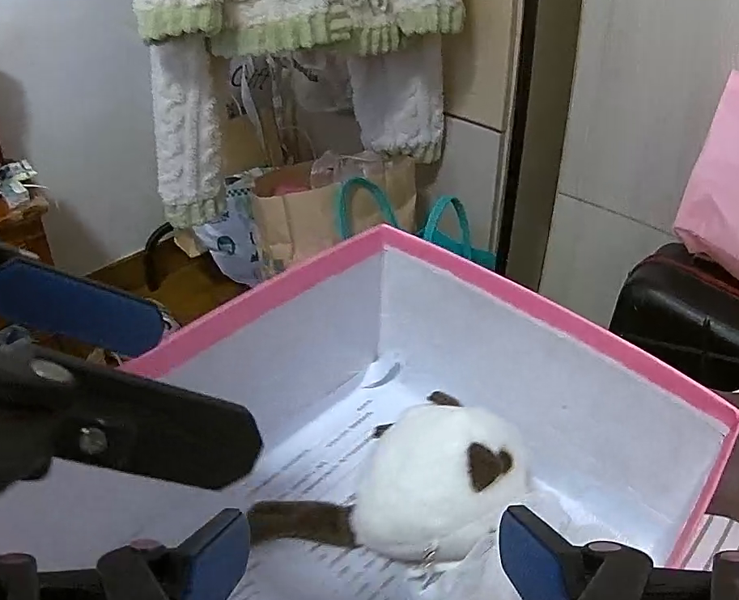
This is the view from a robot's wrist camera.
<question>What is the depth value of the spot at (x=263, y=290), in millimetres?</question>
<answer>271 millimetres</answer>
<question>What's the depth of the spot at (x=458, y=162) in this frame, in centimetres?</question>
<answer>125.2 centimetres</answer>
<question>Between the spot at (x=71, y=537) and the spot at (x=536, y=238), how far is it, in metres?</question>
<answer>1.083 metres</answer>
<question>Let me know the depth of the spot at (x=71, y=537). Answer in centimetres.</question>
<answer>23.0 centimetres</answer>
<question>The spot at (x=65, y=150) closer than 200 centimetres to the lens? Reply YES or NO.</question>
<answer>YES</answer>
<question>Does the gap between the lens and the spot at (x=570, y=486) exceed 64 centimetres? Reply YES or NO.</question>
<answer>NO</answer>
